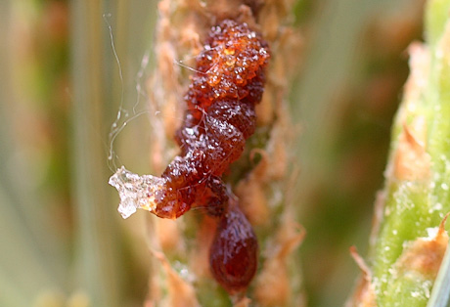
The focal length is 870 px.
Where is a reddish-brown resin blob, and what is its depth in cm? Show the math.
Pixel: (219, 147)
Edge pixels: (215, 278), (227, 20)
Size in pixels = sqrt((227 - 215)^2 + (278 - 20)^2) = 258 px
Actual size ≈ 1.2 cm
Depth = focal length * actual size / size in pixels = 870 * 1.2 / 258 = 4.0 cm
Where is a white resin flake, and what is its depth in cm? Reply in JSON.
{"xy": [134, 191], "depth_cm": 3.9}
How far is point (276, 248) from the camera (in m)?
0.044
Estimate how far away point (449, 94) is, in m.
0.043
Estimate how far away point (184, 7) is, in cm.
4.3
